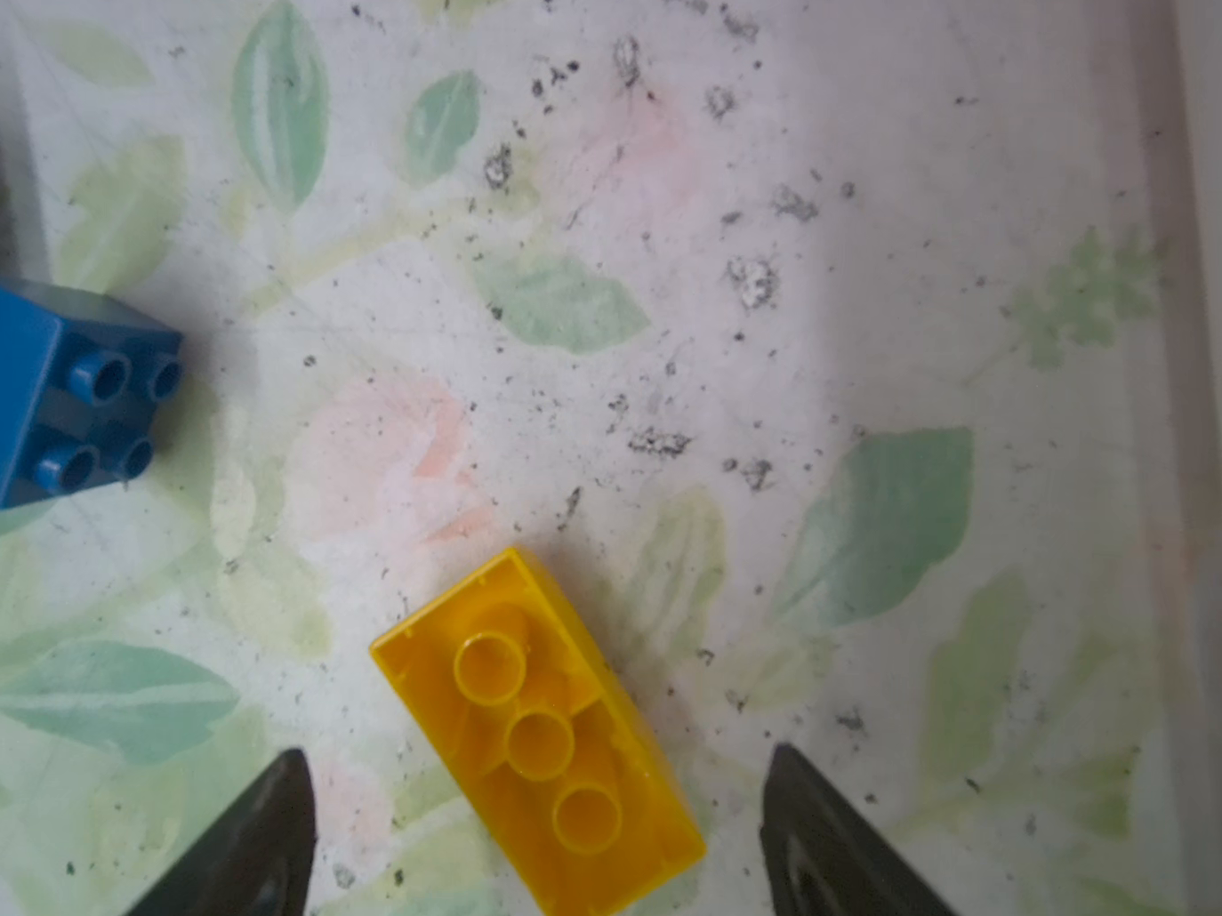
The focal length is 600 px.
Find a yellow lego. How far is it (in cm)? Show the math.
Pixel: (491, 662)
Endpoints: (446, 592), (646, 893)
Apparent span = √((646 − 446)² + (893 − 592)²) = 361 px
Actual span ≈ 6.4 cm
Depth = focal length × actual span / apparent span = 600 × 6.4 / 361 = 10.6 cm
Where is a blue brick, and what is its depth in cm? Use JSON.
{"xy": [52, 370], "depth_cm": 9.5}
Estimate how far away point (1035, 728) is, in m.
0.129
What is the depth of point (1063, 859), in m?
0.132
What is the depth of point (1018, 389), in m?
0.123
